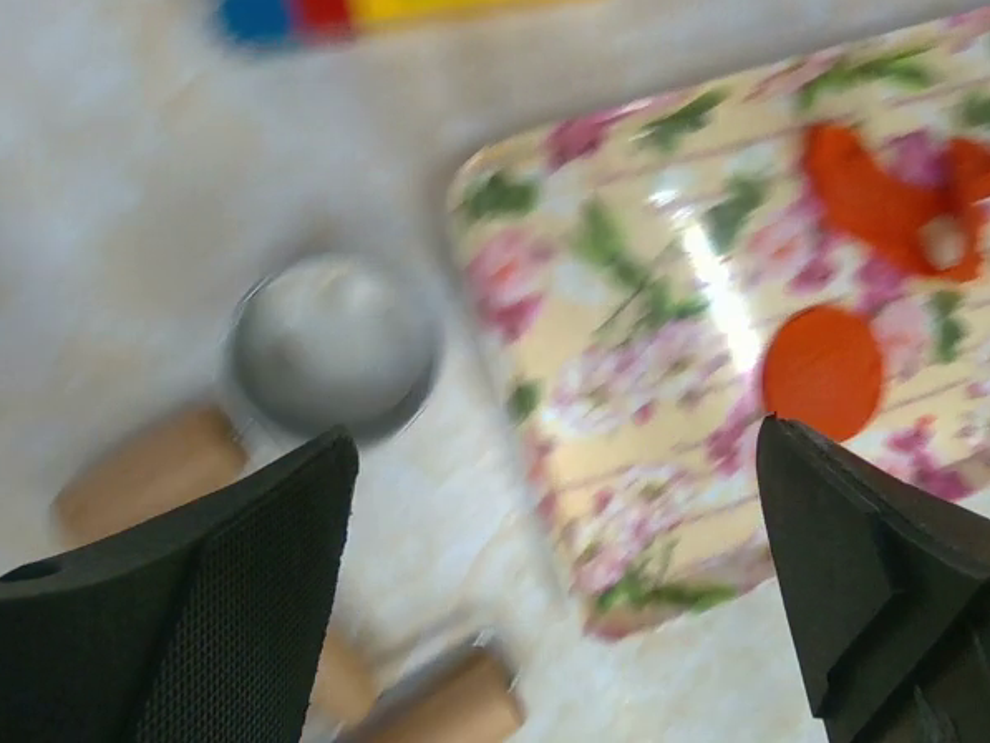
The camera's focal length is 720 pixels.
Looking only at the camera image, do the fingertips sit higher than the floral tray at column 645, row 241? no
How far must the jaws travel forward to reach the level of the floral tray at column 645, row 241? 13.7cm
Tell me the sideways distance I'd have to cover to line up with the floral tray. 3.1cm to the right
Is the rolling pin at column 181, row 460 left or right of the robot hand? left
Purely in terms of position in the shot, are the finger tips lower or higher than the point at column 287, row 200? lower
